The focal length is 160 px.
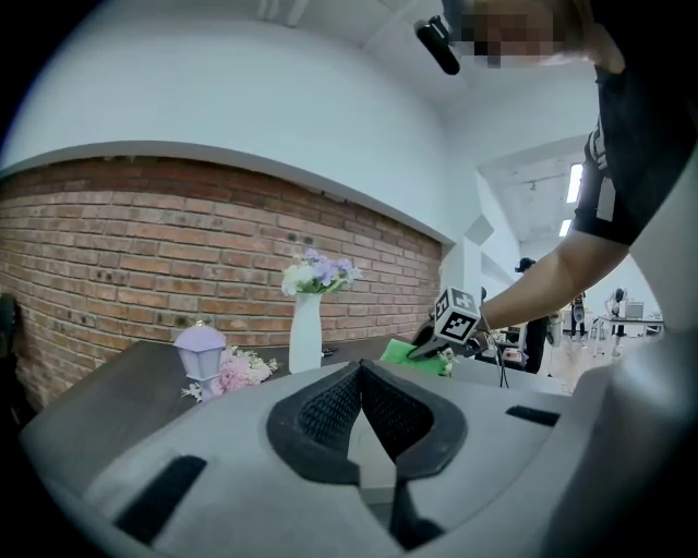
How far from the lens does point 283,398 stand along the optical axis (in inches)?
2.59

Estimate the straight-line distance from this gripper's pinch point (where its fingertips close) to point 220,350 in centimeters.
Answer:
22.6

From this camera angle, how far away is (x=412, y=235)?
104.1 cm

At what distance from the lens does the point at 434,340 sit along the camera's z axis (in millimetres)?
323

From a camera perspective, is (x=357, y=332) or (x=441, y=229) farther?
(x=441, y=229)

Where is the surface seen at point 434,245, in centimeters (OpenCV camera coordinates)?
(62.4, -26.0, 118.6)

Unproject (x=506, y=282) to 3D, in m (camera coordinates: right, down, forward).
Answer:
(3.173, 0.074, 2.701)

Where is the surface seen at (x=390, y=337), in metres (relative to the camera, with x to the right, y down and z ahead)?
(0.207, 0.323, 0.876)

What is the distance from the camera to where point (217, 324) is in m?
0.479

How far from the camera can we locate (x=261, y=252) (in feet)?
1.870

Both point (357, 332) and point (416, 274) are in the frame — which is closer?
point (357, 332)

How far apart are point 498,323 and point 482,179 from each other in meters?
1.549

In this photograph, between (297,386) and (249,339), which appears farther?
(249,339)

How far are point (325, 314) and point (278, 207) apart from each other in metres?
0.491

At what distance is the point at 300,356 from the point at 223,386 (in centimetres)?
20.5

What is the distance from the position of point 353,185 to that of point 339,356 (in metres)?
0.684

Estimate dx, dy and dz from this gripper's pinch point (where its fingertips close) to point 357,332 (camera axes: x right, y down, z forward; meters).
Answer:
(0.009, 0.215, 0.687)

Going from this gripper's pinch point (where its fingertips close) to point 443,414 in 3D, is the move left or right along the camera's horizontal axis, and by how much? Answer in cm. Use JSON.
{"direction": "right", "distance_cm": 2.6}

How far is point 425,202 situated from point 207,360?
1150mm

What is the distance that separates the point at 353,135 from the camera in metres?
0.638

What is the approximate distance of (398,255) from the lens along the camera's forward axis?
0.961 meters

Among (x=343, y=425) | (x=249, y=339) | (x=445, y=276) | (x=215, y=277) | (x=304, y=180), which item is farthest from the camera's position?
(x=445, y=276)

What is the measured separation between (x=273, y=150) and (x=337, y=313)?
700 mm

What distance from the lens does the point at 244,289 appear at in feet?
1.762

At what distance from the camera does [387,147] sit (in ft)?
2.477

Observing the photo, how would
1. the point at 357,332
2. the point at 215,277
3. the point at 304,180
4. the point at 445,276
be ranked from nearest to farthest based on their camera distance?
the point at 215,277
the point at 304,180
the point at 357,332
the point at 445,276

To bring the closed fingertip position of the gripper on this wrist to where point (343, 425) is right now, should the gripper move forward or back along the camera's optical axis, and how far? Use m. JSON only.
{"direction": "back", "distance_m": 0.034}
